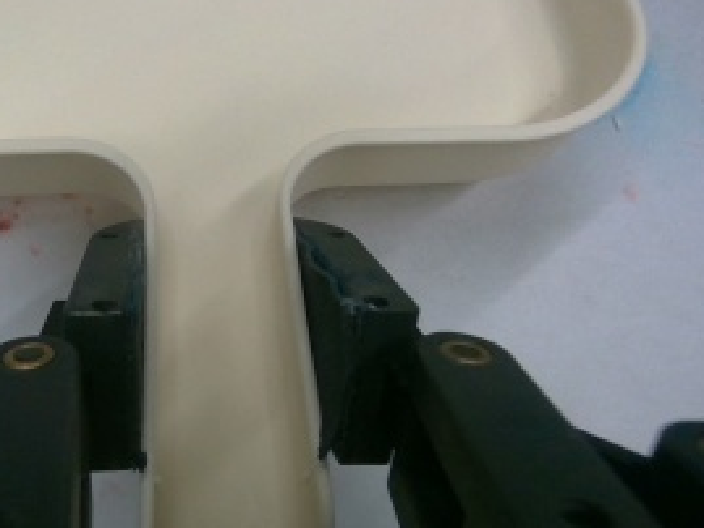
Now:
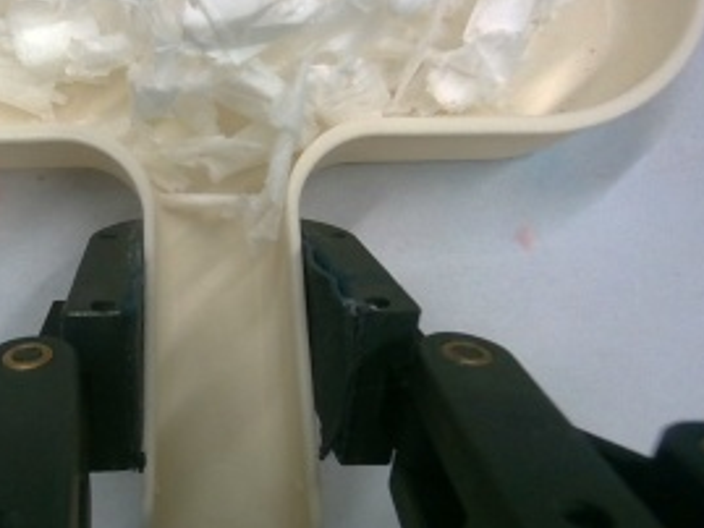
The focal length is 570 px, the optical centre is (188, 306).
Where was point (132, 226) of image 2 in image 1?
on the gripper
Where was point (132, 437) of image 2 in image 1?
on the gripper
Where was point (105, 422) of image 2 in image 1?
on the gripper
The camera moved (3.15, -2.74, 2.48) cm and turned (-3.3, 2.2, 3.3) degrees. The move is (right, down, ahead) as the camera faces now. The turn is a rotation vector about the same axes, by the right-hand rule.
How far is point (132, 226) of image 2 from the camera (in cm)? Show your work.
Same point in image 1: it moves with the camera, so can't triangulate
Estimated depth: about 8.8 cm
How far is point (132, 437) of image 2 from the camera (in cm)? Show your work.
Same point in image 1: it moves with the camera, so can't triangulate
Estimated depth: about 6.8 cm
